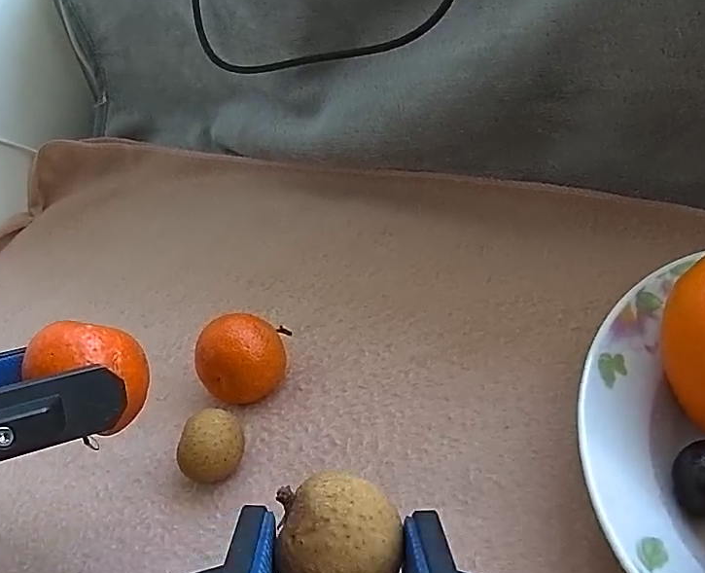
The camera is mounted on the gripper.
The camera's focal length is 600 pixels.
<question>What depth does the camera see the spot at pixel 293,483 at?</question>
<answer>Estimated at 204 mm.</answer>
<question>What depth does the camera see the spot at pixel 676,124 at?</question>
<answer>Estimated at 227 mm.</answer>
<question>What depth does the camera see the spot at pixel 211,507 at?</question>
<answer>Estimated at 202 mm.</answer>
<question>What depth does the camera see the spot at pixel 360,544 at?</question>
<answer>Estimated at 103 mm.</answer>
